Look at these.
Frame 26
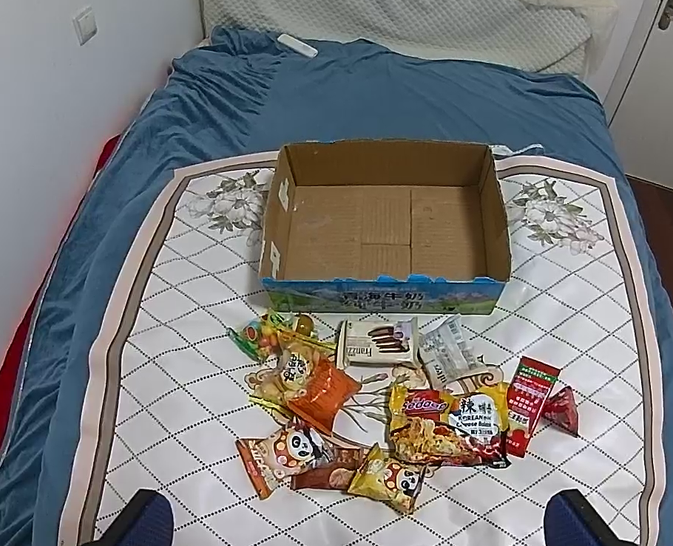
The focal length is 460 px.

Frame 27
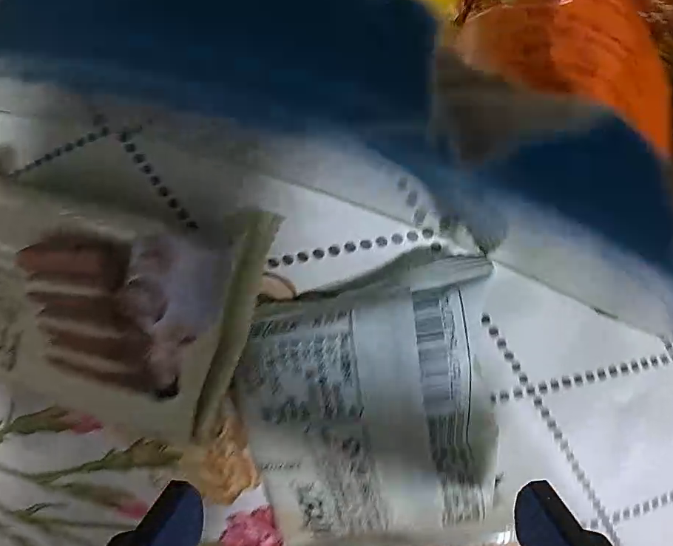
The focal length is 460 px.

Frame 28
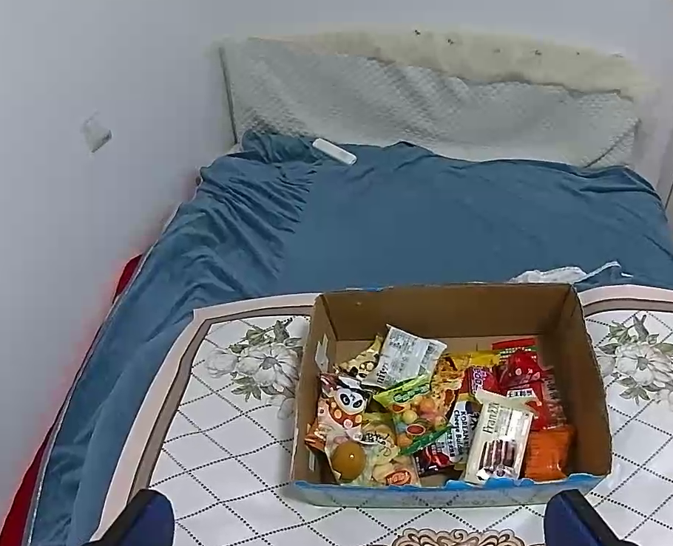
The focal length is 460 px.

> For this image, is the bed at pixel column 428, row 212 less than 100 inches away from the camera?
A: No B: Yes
B
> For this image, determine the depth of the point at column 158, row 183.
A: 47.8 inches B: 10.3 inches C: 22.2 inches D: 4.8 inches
A
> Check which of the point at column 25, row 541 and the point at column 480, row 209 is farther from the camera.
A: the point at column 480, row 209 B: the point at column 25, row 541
A
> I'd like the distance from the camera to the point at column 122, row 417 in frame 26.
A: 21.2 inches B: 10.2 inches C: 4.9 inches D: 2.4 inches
A
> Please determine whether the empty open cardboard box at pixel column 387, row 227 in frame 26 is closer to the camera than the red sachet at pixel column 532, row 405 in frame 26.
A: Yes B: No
B
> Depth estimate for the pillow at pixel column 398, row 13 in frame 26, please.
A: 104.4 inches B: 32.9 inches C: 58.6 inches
C
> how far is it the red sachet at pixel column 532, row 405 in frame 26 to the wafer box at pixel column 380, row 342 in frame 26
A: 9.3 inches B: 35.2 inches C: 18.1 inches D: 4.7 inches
A
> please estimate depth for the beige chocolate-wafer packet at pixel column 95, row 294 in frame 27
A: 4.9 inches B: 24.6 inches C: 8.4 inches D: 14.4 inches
A
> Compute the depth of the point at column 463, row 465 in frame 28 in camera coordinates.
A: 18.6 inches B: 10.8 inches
A
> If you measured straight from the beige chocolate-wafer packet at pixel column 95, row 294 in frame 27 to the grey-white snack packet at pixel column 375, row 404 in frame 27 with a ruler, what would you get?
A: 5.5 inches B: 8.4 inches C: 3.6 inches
C
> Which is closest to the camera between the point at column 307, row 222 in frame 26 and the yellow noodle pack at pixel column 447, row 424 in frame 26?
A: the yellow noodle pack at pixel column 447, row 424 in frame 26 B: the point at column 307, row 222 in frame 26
A
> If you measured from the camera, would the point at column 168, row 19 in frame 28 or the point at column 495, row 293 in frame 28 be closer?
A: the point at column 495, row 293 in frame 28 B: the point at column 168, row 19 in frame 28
A
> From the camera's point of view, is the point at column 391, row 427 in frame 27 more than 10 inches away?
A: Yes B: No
B
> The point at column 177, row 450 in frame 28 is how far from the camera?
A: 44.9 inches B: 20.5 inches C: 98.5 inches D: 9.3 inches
B
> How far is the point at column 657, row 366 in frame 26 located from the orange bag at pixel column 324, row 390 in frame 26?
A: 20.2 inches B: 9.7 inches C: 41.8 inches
A
